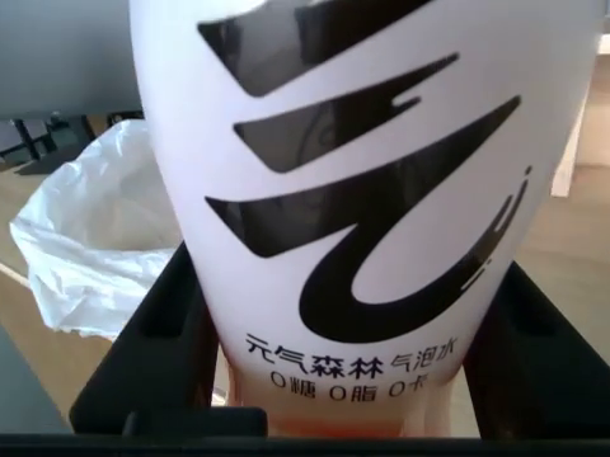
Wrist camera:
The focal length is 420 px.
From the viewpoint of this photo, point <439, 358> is 8 cm away.
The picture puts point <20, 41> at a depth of 89 cm.
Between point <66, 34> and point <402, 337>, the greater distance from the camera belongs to point <66, 34>.
